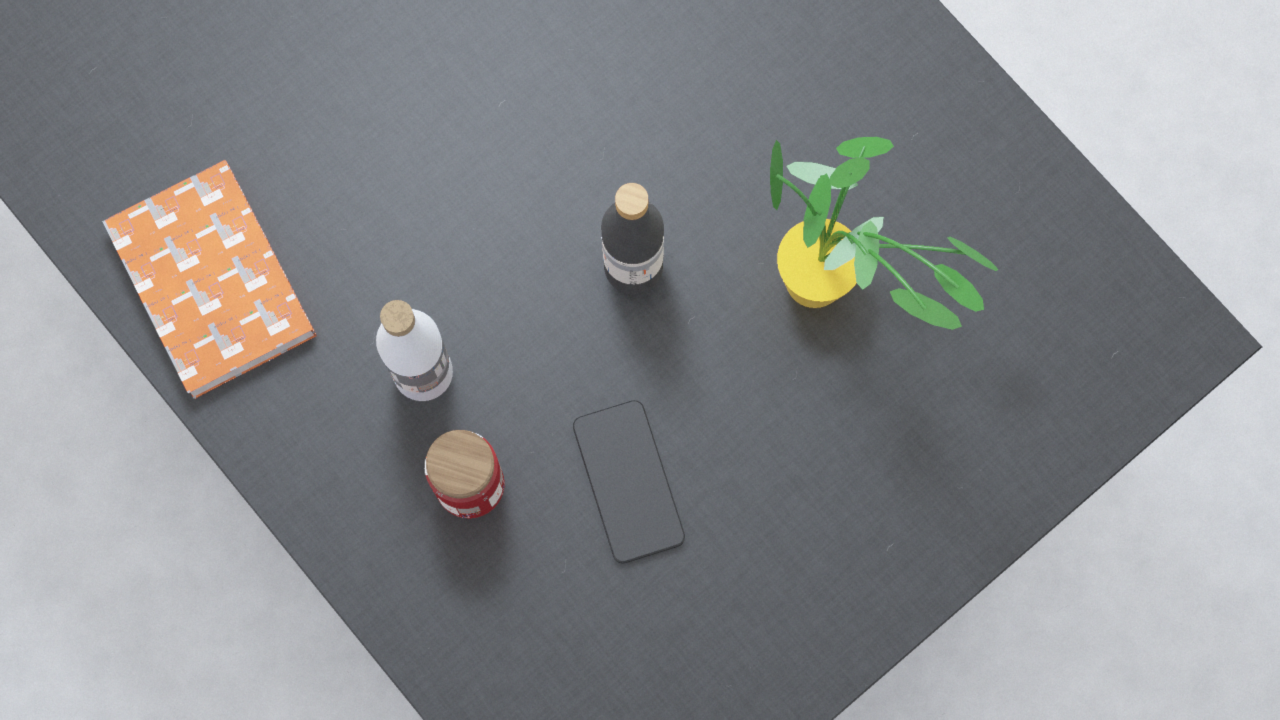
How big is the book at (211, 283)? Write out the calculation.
Actual span ≈ 20.6 cm
Endpoints: (165, 190), (253, 367)
Span in the image = √((253 − 165)² + (367 − 190)²) = 198 px
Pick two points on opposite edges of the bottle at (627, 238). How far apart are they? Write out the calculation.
Actual span ≈ 5.8 cm
Endpoints: (602, 238), (663, 238)
Span in the image = 663 − 602 = 61 px
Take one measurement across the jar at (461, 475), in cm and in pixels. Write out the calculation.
Actual span ≈ 6.6 cm
Endpoints: (433, 489), (496, 458)
Span in the image = √((496 − 433)² + (489 − 458)²) = 70 px
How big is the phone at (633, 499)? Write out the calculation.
Actual span ≈ 15.2 cm
Endpoints: (606, 409), (651, 554)
Span in the image = √((651 − 606)² + (554 − 409)²) = 152 px
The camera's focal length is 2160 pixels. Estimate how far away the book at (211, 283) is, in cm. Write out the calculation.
Distance from the camera = focal length × actual span ÷ span in the image = 2160 × 20.6 ÷ 198 = 224.7 cm
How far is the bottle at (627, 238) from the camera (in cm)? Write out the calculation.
Distance from the camera = focal length × actual span ÷ span in the image = 2160 × 5.8 ÷ 61 = 205.4 cm
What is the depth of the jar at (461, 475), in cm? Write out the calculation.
Distance from the camera = focal length × actual span ÷ span in the image = 2160 × 6.6 ÷ 70 = 203.7 cm
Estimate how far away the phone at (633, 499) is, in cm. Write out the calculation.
Distance from the camera = focal length × actual span ÷ span in the image = 2160 × 15.2 ÷ 152 = 216.0 cm
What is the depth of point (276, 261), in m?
2.17
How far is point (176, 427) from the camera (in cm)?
294.0
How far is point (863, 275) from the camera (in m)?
1.92
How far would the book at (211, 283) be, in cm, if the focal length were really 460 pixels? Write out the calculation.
Distance from the camera = focal length × actual span ÷ span in the image = 460 × 20.6 ÷ 198 = 47.9 cm
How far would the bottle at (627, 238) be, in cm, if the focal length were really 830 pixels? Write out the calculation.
Distance from the camera = focal length × actual span ÷ span in the image = 830 × 5.8 ÷ 61 = 78.9 cm
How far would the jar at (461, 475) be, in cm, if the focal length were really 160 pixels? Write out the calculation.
Distance from the camera = focal length × actual span ÷ span in the image = 160 × 6.6 ÷ 70 = 15.1 cm
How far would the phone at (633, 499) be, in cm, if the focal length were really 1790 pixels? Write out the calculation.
Distance from the camera = focal length × actual span ÷ span in the image = 1790 × 15.2 ÷ 152 = 179.0 cm
